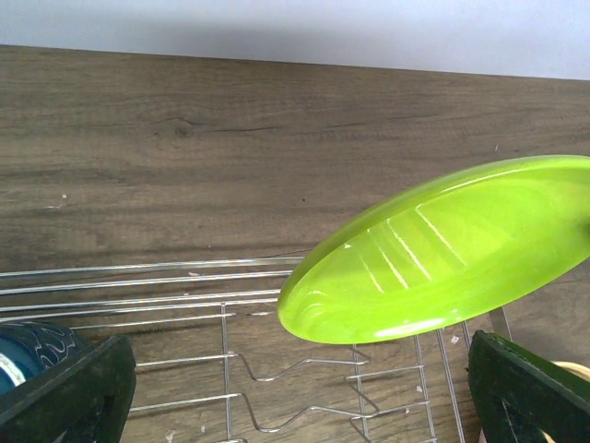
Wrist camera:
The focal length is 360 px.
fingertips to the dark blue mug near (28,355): 5.4 in to the left, then 2.5 in down, then 2.5 in forward
